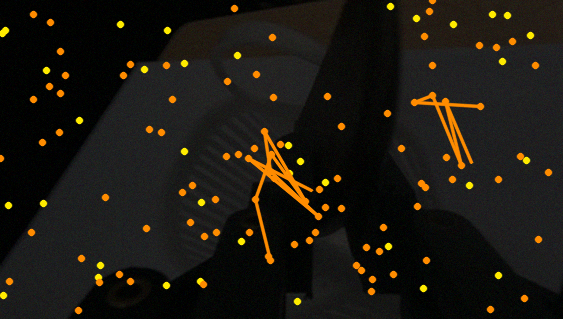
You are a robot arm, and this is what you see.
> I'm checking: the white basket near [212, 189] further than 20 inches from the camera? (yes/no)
No
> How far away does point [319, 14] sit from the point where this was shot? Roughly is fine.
16 inches
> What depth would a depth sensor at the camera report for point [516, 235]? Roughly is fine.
7 inches
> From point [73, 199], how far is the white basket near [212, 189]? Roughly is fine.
12 inches
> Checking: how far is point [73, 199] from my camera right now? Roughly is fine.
18 inches
